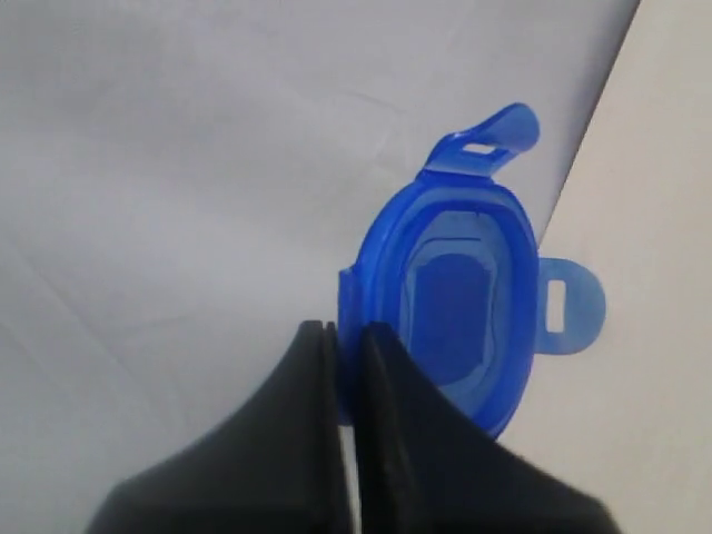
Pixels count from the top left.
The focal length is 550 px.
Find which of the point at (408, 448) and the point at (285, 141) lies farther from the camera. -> My answer is the point at (285, 141).
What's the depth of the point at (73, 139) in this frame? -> Depth: 13.3 inches.
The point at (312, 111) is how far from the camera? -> Looks like 16.2 inches.
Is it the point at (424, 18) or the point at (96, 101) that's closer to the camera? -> The closer one is the point at (96, 101).
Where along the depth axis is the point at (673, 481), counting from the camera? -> It's about 13.4 inches away.
